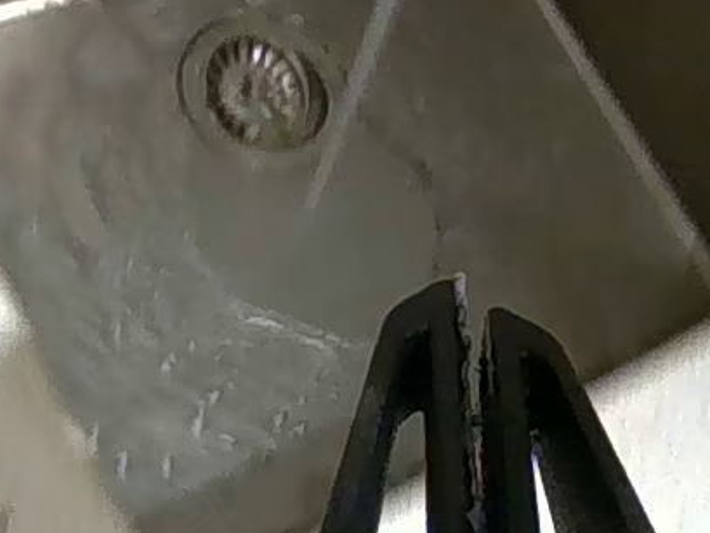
Input: Now determine: pixel (x=707, y=157) or pixel (x=30, y=181), which is farther from the camera?
Output: Pixel (x=707, y=157).
Input: Length of the straight line joining pixel (x=183, y=127) and pixel (x=545, y=228)?
Output: 25.4 centimeters.
Input: For the log: distance between pixel (x=32, y=264) and pixel (x=707, y=157)?
Output: 46.6 centimeters.
Input: How much more distant from the viewpoint is pixel (x=596, y=287) than pixel (x=32, y=264)?
Output: 11.1 centimeters.
Input: Which is closer to where the photo was taken from, pixel (x=183, y=127) or pixel (x=193, y=474)?
Output: Pixel (x=193, y=474).
Input: Estimate how far from the lens pixel (x=545, y=228) is.
Output: 78.6 centimeters.
